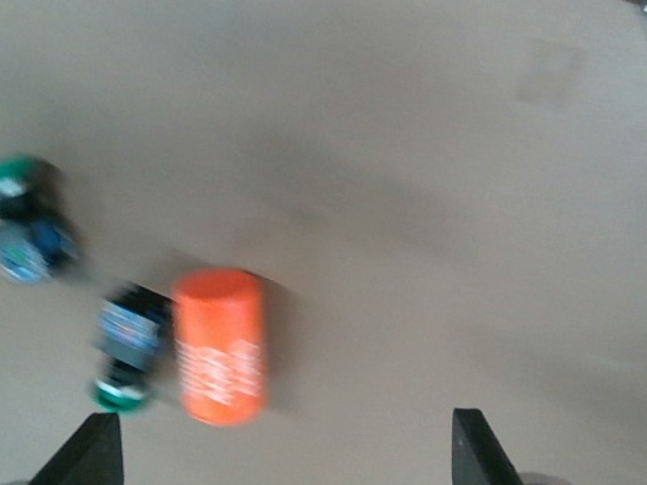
Of point (595, 31) and point (243, 471), which one is farther from the camera? Answer in JSON. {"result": "point (243, 471)"}
